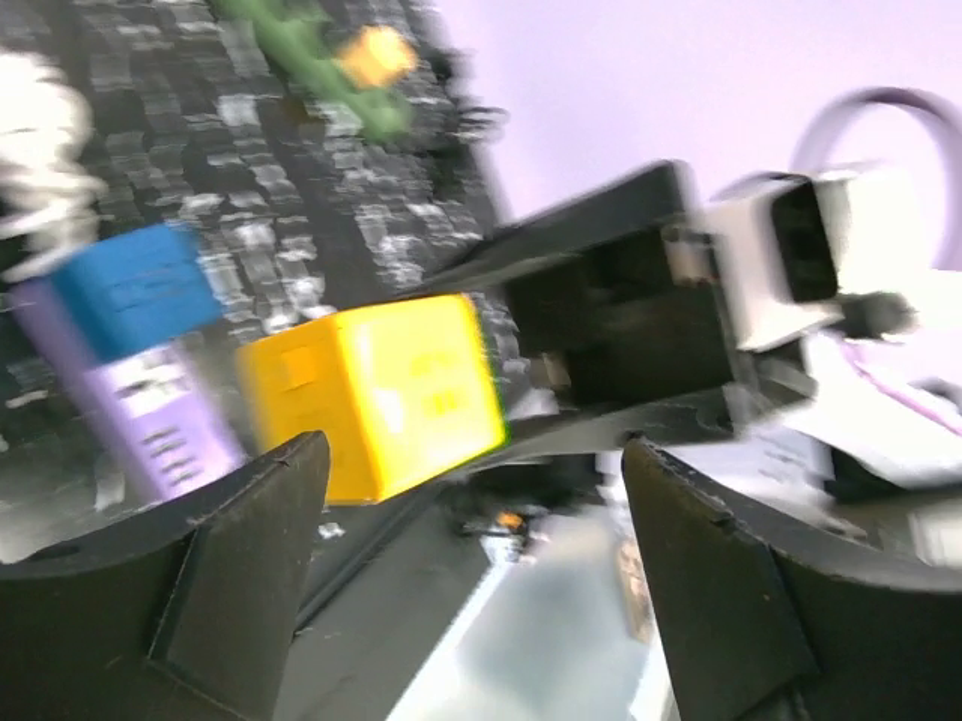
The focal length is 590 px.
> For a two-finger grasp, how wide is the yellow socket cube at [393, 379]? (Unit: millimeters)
58 mm.
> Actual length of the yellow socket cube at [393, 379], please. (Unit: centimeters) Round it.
8 cm.
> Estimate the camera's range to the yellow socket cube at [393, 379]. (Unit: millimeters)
185 mm.
